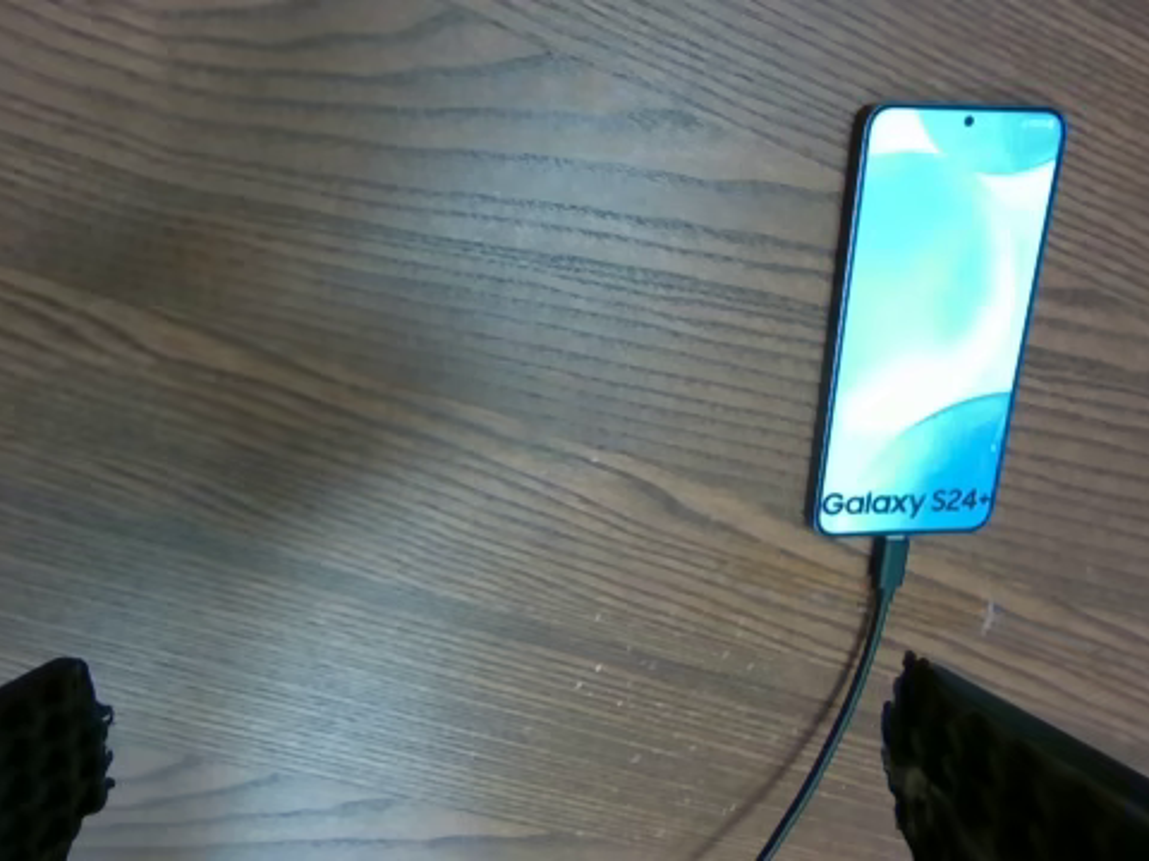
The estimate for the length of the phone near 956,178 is 0.16 metres.
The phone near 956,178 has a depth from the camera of 0.27 metres.
